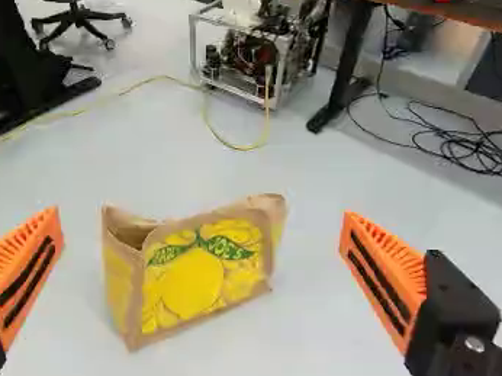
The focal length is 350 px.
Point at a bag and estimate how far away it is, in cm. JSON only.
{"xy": [174, 272], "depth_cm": 90.9}
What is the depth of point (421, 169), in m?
1.417
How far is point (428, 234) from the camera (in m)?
1.179
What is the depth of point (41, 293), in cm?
101.6
